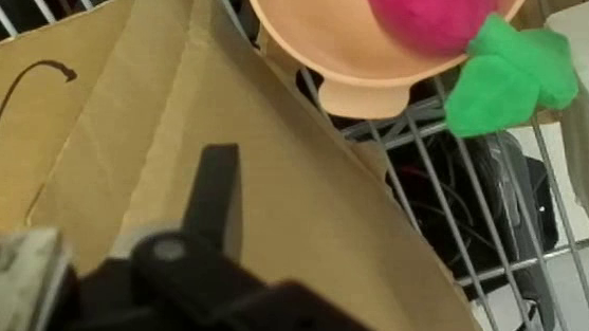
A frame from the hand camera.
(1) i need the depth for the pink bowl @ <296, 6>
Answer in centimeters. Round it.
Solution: 32 centimeters
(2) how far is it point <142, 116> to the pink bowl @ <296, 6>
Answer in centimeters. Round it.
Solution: 10 centimeters
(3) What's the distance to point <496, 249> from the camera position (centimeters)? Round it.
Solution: 45 centimeters
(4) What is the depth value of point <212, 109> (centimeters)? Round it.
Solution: 30 centimeters
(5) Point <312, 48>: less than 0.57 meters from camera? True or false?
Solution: true
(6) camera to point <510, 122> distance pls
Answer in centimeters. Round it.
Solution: 29 centimeters
